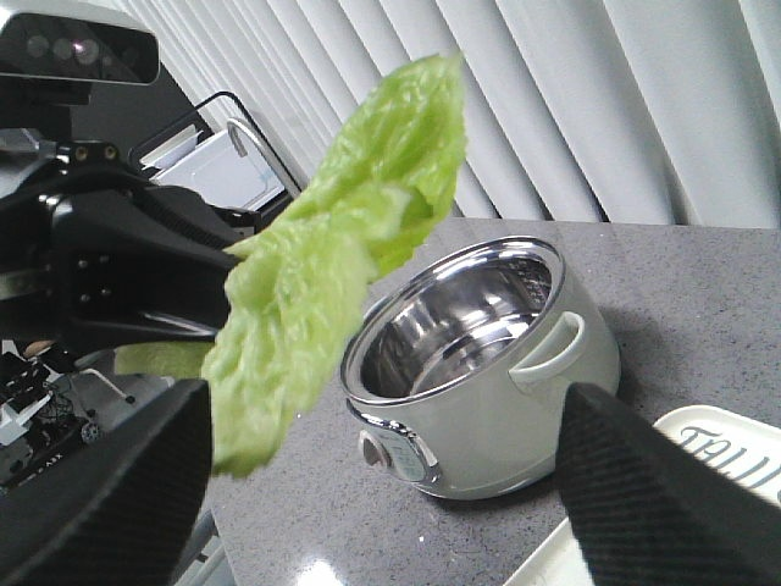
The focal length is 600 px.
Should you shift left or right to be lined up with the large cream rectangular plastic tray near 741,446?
right

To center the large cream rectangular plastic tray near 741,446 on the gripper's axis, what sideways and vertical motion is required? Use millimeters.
260 mm to the right, 206 mm down

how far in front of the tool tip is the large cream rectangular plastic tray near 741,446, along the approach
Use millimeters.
approx. 266 mm

